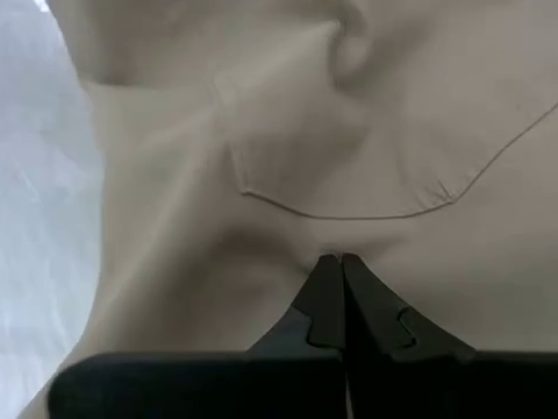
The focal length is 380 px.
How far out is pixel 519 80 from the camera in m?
0.12

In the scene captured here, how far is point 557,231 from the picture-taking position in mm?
110

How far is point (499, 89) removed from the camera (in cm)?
12.3

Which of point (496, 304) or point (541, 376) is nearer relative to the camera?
point (541, 376)

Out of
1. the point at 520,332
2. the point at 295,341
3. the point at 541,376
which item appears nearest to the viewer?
the point at 541,376

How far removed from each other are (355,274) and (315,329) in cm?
2.9

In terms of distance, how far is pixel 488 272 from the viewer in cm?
11.1

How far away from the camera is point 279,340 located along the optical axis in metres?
0.06

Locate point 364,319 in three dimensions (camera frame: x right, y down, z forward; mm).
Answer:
(16, 21, 70)

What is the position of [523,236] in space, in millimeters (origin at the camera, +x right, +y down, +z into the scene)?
(76, 9, 111)

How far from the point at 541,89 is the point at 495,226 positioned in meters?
0.05

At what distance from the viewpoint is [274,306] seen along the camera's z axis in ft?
0.40

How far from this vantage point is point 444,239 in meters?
0.12

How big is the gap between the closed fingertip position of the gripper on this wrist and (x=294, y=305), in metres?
0.04

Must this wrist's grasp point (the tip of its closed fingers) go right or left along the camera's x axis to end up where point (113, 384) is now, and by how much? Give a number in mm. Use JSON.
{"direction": "left", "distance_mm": 33}

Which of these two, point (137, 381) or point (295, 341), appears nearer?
point (137, 381)

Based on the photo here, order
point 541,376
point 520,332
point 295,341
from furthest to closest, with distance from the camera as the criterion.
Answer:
point 520,332
point 295,341
point 541,376

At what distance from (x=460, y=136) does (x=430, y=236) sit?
36 millimetres

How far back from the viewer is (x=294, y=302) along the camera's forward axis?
0.07 metres

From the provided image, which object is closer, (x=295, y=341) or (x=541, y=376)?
(x=541, y=376)

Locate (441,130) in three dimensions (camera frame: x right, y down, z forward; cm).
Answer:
(5.5, -2.7, 12.3)

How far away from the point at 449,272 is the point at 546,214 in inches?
1.43

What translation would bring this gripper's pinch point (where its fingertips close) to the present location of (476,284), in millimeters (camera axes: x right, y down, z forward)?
(43, 4, 3)

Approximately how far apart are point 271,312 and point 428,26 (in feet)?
0.38

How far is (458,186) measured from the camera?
11.8 cm
